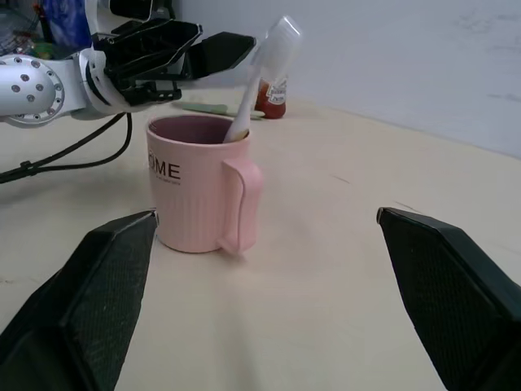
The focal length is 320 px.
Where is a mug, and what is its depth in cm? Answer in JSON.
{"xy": [196, 196], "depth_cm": 23.3}
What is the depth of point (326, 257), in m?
0.271
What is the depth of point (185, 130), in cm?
27.4
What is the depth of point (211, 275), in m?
0.245
